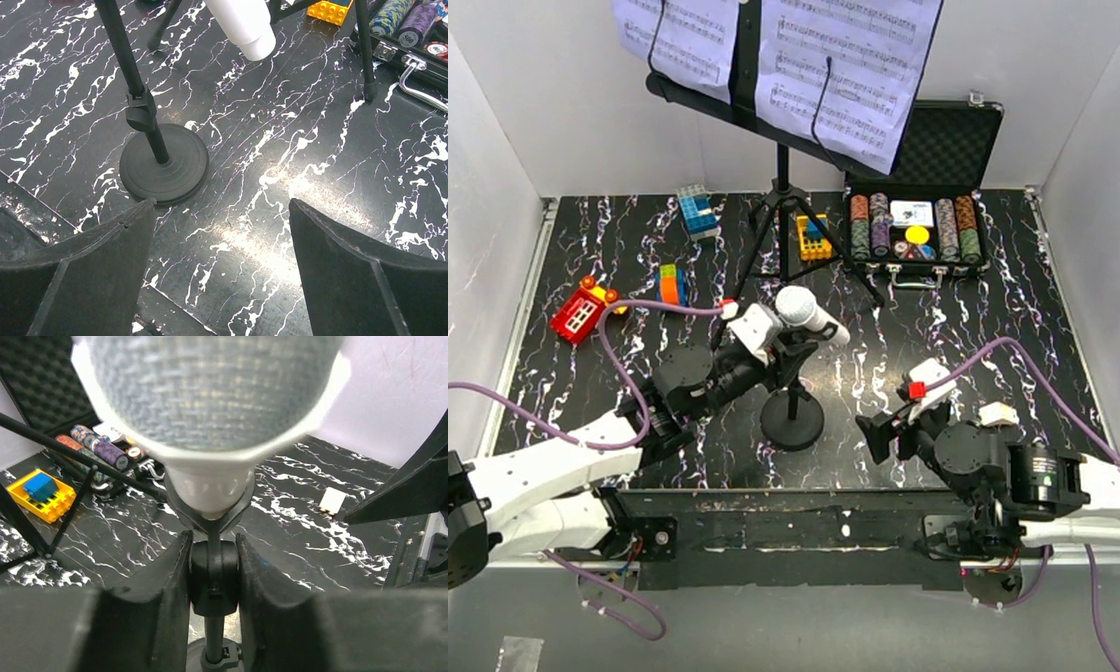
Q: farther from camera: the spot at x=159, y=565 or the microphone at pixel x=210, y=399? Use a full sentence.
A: When the spot at x=159, y=565 and the microphone at pixel x=210, y=399 are compared by camera distance, the farther is the spot at x=159, y=565.
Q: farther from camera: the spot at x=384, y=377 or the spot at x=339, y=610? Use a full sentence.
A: When the spot at x=384, y=377 and the spot at x=339, y=610 are compared by camera distance, the farther is the spot at x=384, y=377.
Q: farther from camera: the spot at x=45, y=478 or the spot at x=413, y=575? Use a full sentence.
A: When the spot at x=45, y=478 and the spot at x=413, y=575 are compared by camera distance, the farther is the spot at x=45, y=478.
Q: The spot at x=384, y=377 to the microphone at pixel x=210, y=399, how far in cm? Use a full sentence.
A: The Euclidean distance from the spot at x=384, y=377 to the microphone at pixel x=210, y=399 measures 61.7 cm.
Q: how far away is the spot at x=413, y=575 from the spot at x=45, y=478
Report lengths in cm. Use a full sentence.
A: The real-world distance between the spot at x=45, y=478 and the spot at x=413, y=575 is approximately 64.1 cm.
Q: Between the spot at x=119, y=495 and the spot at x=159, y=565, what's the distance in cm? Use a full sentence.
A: The Euclidean distance from the spot at x=119, y=495 to the spot at x=159, y=565 measures 45.7 cm.
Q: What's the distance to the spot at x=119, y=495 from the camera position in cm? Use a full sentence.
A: The spot at x=119, y=495 lies at roughly 51.8 cm from the camera.
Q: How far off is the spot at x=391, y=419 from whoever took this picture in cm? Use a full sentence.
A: Measured from the camera, the spot at x=391, y=419 is 55.8 cm away.
